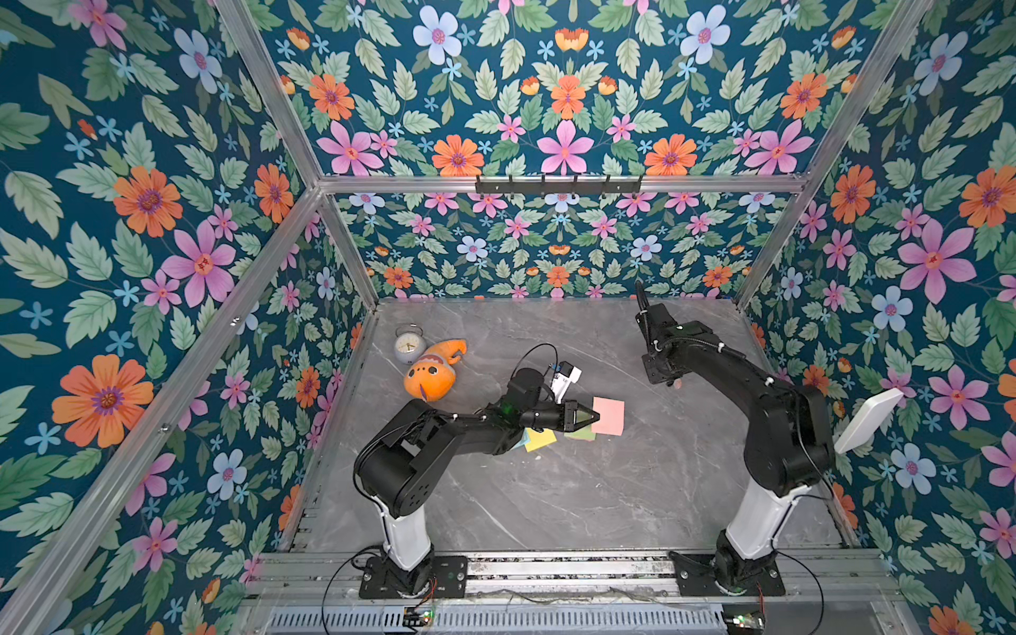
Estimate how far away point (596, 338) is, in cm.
112.9
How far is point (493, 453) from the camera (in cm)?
68.1
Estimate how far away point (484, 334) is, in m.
1.15
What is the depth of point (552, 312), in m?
1.20
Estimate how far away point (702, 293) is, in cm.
125.3
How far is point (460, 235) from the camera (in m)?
1.08
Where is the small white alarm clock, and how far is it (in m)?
(409, 342), 1.069 m
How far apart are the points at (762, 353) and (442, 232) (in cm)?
100.4
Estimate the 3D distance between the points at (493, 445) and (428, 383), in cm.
33.8
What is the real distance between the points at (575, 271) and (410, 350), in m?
0.54
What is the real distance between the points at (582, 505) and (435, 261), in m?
0.78
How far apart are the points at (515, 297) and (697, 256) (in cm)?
56.8
